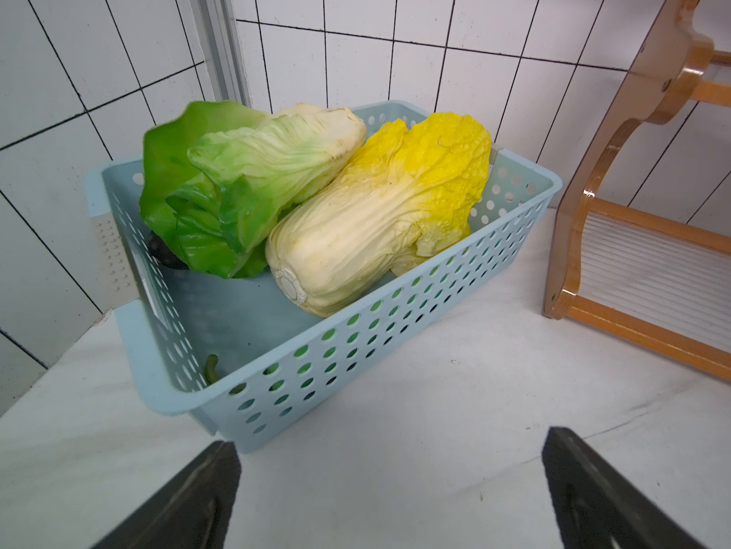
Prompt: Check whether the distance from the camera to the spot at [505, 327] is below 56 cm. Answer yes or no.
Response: yes

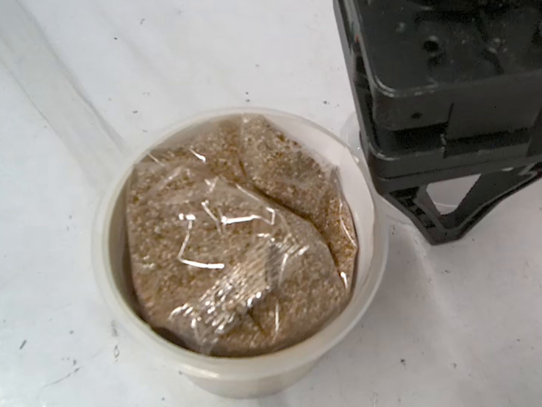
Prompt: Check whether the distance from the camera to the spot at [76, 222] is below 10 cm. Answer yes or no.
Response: no

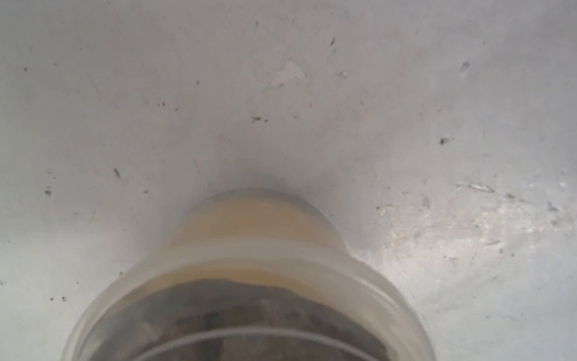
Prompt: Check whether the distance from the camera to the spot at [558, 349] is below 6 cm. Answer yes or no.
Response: no

